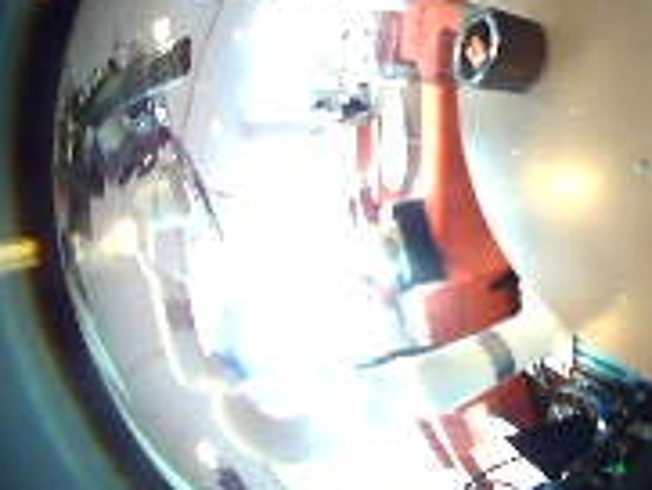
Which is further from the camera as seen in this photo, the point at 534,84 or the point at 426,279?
the point at 426,279

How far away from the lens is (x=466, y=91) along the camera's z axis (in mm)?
443

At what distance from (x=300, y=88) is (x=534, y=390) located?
535.3cm

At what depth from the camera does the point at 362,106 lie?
430.8 centimetres

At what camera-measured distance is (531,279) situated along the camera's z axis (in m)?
0.35

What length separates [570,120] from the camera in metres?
0.20

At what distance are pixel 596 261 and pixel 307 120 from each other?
18.267 ft

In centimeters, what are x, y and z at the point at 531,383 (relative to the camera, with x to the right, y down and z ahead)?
(122.5, 112.8, 159.5)

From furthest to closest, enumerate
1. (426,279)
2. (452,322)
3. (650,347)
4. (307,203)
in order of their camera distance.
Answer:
1. (307,203)
2. (452,322)
3. (426,279)
4. (650,347)

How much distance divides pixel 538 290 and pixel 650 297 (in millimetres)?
196

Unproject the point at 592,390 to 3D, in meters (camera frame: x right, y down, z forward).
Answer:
(0.409, 0.332, 0.341)

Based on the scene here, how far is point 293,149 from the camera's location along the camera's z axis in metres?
5.46

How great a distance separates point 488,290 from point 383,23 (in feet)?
5.10

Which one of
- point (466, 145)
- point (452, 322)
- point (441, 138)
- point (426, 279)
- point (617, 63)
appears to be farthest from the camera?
point (452, 322)

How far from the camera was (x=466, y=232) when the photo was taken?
1.02 metres

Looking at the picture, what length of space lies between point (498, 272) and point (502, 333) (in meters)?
1.17

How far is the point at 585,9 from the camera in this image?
0.411 feet

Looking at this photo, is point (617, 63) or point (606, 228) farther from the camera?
point (606, 228)

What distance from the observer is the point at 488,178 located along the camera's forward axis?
418 millimetres

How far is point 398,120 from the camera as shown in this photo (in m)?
1.96

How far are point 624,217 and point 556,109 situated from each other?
168 mm

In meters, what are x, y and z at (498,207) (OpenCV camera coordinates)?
(0.279, -0.055, 0.402)

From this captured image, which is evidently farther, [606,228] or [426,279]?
[426,279]
